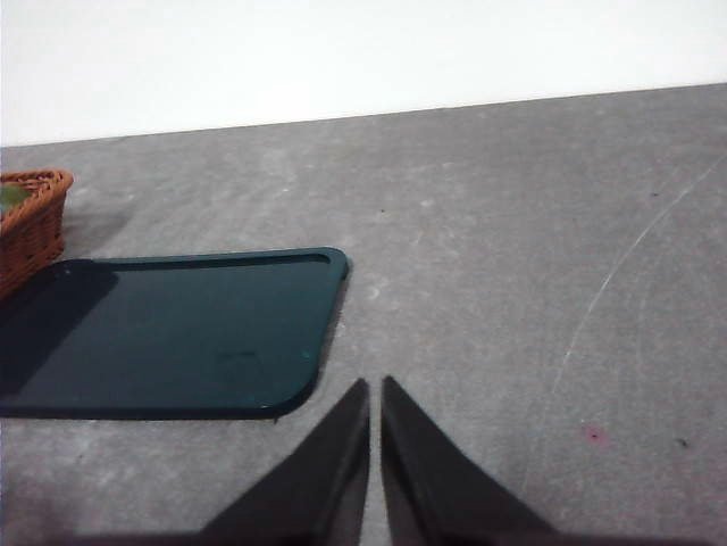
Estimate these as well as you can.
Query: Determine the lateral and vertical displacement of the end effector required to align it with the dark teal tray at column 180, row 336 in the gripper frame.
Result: left 12.8 cm; down 9.1 cm
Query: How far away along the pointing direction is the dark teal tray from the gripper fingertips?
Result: 19.9 cm
